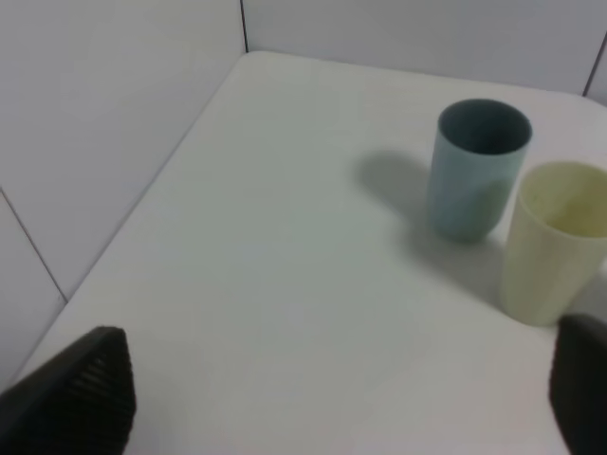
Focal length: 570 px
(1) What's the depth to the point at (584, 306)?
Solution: 42.3cm
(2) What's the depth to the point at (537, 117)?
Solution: 57.7cm
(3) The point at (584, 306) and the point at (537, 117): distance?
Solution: 22.9cm
